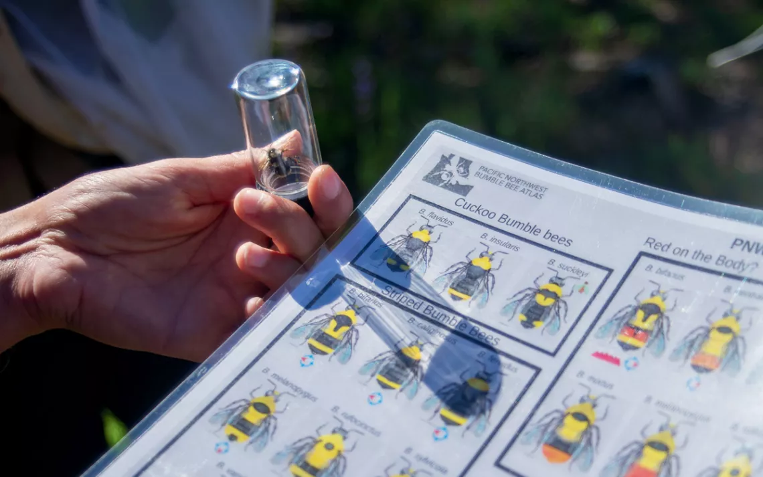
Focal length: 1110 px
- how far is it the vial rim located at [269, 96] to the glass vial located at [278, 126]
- 1.5 in.
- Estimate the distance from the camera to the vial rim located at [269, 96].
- 16.5 in.
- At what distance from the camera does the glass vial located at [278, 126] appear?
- 17.9 in.
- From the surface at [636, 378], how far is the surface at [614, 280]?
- 1.5 in.
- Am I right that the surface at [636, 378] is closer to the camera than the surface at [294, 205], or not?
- Yes.
